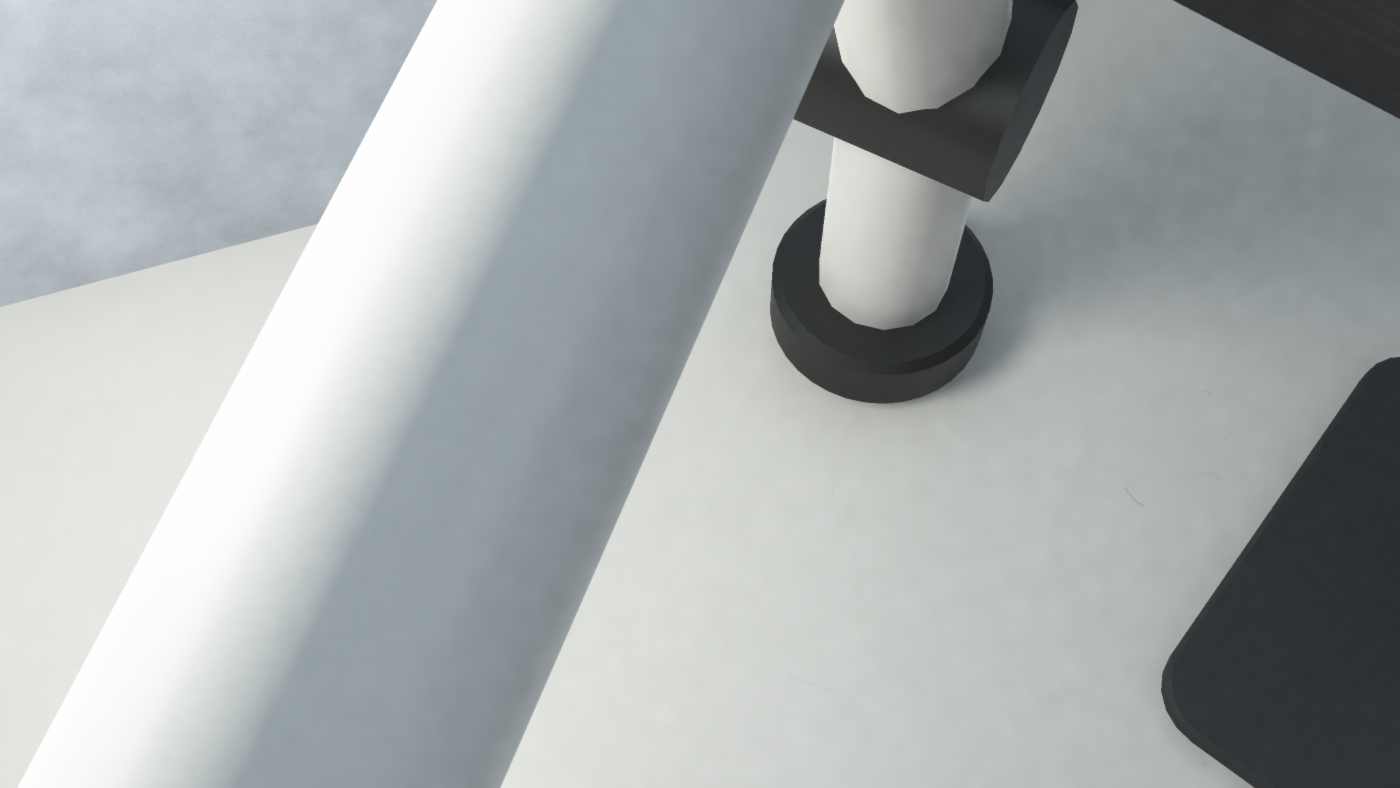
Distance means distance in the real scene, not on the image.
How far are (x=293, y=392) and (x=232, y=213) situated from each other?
0.521 metres

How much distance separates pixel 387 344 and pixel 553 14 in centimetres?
5.3

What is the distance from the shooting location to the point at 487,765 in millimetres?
187

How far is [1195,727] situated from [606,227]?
1.500 feet

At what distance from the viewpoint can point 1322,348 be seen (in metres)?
0.658

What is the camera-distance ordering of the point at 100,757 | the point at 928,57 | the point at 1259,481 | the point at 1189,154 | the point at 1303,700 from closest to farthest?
the point at 100,757 → the point at 928,57 → the point at 1303,700 → the point at 1259,481 → the point at 1189,154

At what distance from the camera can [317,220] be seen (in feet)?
2.275

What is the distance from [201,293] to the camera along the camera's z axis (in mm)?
677

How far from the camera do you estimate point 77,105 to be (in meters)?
0.582

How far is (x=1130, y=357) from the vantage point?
2.154ft

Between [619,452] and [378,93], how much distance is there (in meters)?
0.475

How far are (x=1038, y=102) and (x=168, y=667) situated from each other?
16.59 inches

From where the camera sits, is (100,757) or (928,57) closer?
(100,757)

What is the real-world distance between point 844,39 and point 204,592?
13.01 inches

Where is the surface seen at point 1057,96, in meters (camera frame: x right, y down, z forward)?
(0.185, -0.154, 0.729)

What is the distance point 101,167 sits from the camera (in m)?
0.617

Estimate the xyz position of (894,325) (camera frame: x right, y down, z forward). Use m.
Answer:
(0.086, -0.030, 0.622)

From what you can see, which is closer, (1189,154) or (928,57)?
(928,57)

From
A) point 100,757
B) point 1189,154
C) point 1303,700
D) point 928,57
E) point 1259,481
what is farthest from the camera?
point 1189,154

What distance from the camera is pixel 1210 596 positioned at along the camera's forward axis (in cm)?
60.2

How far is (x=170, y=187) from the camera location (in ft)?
2.103

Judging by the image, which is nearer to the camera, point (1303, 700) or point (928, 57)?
point (928, 57)

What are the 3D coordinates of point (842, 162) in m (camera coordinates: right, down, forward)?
(0.055, -0.090, 0.548)
